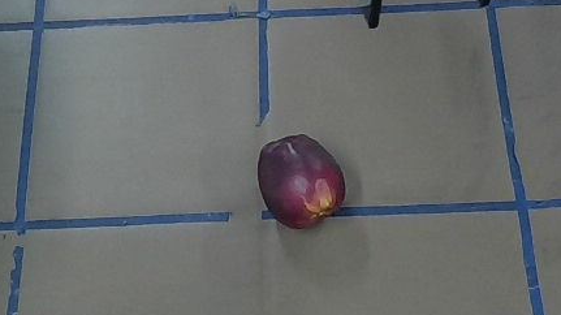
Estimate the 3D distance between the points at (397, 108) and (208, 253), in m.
0.25
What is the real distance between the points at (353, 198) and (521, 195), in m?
0.16
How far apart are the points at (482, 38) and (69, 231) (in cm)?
47.0
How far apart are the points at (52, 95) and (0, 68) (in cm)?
7.4
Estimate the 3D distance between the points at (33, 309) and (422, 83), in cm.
45.2
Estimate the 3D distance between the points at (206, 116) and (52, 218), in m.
0.19
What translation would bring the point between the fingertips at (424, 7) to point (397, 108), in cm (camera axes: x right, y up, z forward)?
1.2, -5.4, 20.3
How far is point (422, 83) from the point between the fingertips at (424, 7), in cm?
21.8
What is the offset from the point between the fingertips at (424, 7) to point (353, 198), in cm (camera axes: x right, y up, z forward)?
-3.8, -14.7, 16.0
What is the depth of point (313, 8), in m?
0.98
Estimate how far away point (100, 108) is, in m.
0.95
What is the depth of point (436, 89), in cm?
93.5
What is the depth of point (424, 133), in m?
0.91
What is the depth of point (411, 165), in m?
0.90
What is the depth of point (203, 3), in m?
0.99
